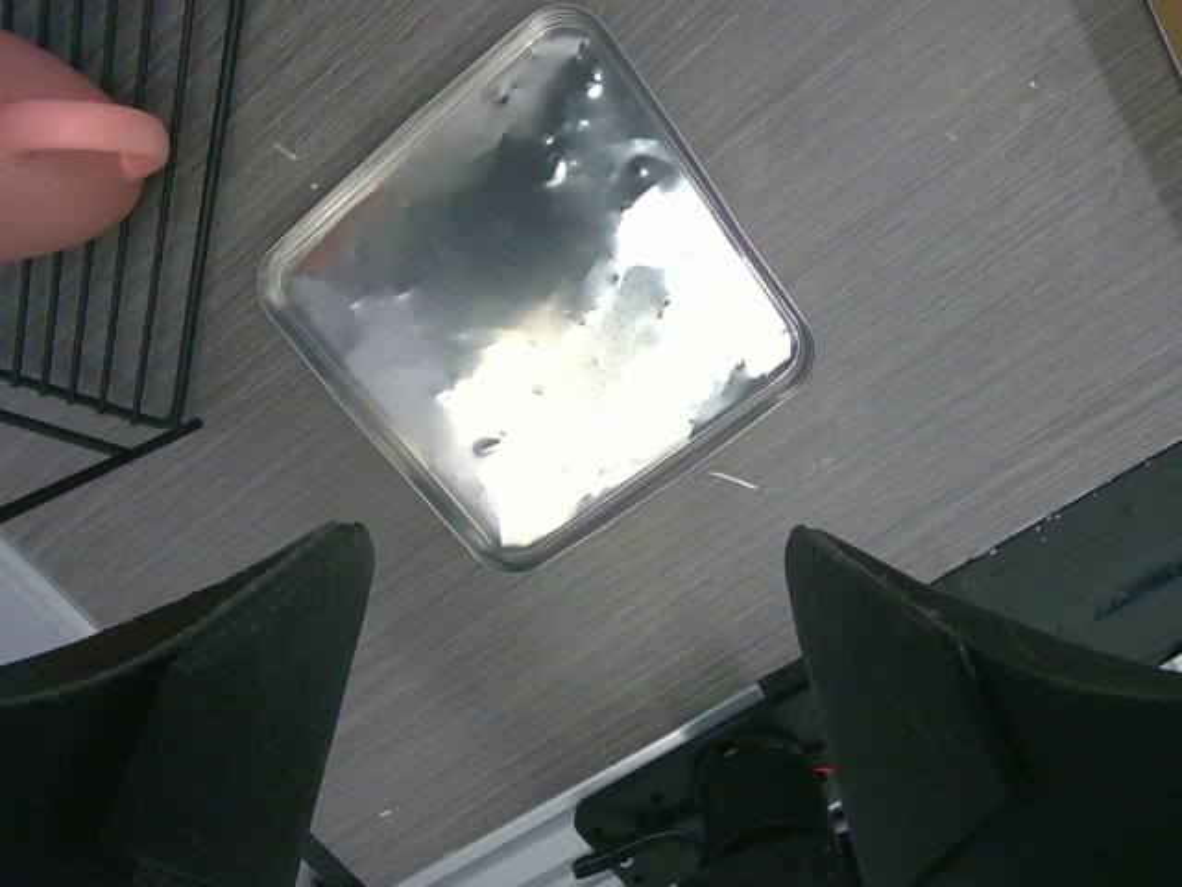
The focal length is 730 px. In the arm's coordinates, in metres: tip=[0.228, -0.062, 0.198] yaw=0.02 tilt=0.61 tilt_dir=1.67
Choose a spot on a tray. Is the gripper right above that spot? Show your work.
Tray: at (527, 296)
Spot straight below the gripper: (604, 378)
Gap right in the image ~ -0.033 m
Gap up in the image ~ 0.036 m
Image right, in the arm's axes = (cos(yaw), sin(yaw)) = (cos(0.02), sin(0.02)) = (1.000, 0.020)
Image up, in the arm's axes = (-sin(yaw), cos(yaw)) = (-0.020, 1.000)
Move = gap right * image right + gap up * image up = -0.033 * (1.000, 0.020) + 0.036 * (-0.020, 1.000) = (-0.034, 0.035) m
Goal = tip + move = (0.228, -0.062) + (-0.034, 0.035) = (0.194, -0.027) m
Length of the move = sqrt((-0.034)**2 + 0.035**2) = 0.049 m
Lined up (within 0.02 m)? 0.049 >= 0.02, so no
